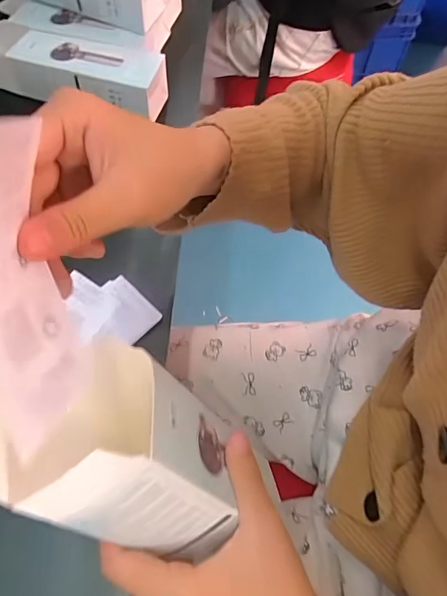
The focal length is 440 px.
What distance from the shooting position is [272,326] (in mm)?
552

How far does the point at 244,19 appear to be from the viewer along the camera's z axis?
2.876 feet

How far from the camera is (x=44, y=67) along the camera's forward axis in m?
0.436

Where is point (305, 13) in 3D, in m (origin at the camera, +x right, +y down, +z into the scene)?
(0.169, -0.588, 0.855)

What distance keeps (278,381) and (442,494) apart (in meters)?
0.217

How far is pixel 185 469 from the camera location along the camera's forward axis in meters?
0.231

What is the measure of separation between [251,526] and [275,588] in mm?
30

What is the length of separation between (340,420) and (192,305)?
0.744 meters

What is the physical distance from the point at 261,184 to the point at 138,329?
6.41 inches

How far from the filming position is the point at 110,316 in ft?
1.235

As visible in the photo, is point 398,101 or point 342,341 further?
point 342,341

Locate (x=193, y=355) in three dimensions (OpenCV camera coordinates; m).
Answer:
(-0.035, 0.062, 0.511)

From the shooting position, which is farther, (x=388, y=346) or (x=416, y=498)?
(x=388, y=346)

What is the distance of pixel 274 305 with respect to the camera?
1.229 meters

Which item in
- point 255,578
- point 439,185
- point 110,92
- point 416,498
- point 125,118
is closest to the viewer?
point 125,118

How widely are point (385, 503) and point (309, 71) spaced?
0.881 meters

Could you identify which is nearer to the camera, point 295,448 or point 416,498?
point 416,498

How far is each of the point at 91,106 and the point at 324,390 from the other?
15.96 inches

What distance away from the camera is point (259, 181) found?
0.959ft

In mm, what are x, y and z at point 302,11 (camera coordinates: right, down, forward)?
(161, -589, 852)

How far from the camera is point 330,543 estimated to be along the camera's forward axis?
0.427 meters

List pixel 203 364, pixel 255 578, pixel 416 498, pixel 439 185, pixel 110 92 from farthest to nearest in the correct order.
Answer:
pixel 203 364, pixel 110 92, pixel 416 498, pixel 439 185, pixel 255 578

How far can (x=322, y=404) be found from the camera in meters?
0.498
